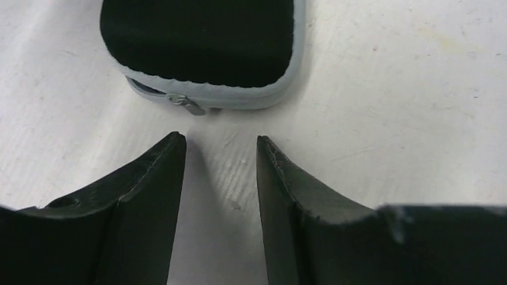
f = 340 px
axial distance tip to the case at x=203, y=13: 1.7 cm.
